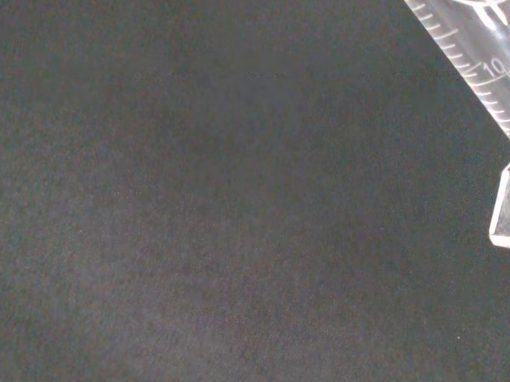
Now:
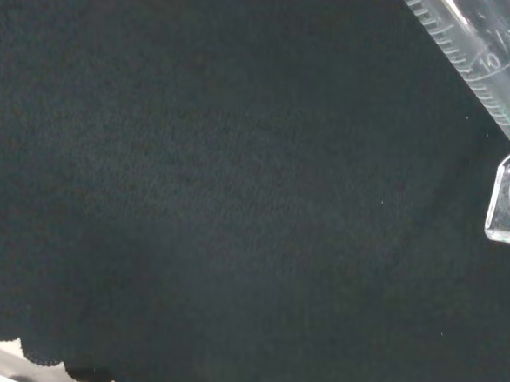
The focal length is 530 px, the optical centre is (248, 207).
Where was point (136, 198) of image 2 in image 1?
[139, 315]
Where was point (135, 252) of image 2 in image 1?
out of view
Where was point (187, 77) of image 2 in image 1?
[210, 171]
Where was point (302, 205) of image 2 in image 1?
[348, 336]
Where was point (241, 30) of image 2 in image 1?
[273, 119]
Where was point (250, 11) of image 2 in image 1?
[283, 100]
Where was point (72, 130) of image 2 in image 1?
[77, 229]
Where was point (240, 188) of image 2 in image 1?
[268, 308]
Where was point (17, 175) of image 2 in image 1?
[10, 280]
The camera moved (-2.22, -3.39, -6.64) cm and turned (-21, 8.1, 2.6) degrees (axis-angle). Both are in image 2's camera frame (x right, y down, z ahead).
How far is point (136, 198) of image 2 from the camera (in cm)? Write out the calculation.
Match in image 1: (139, 315)
Lens distortion: small
Corrected for the turn = (139, 315) rotated by (21, -8.1, -2.6) degrees = (59, 125)
Shift in x = 59 - 136 = -77 px
Pixels from centre = 59 - 248 = -189 px
Depth = (focal length * move right - pixels from centre * move ahead) / shift = (530 * (-2.22) - (-189) * (-6.64)) / (-77) = (-1176.6 - 1254.96) / (-77) = -2431.56 / (-77) = 31.6 cm
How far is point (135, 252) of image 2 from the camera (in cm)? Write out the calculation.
Match in image 1: out of view, so can't triangulate
Estimated depth: about 33.2 cm
